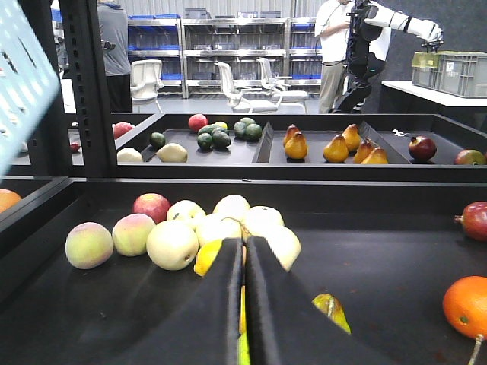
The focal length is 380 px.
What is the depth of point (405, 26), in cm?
210.3
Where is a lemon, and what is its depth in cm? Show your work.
Position in the image: (207, 254)
Opposite edges: (197, 274), (213, 241)
Apparent size = √((213 - 197)² + (274 - 241)²) = 37 px
Physical size ≈ 5.6 cm
Depth = focal length · physical size / apparent size = 380 · 5.6 / 37 = 57.5 cm
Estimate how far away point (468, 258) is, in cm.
66.9
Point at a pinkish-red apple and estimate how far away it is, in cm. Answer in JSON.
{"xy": [151, 204], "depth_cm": 75.3}
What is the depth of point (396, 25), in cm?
212.1
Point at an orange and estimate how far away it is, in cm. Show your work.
Position in the image: (466, 298)
Opposite edges: (464, 277), (464, 334)
Apparent size = 334 - 277 = 57 px
Physical size ≈ 7.2 cm
Depth = focal length · physical size / apparent size = 380 · 7.2 / 57 = 48.0 cm
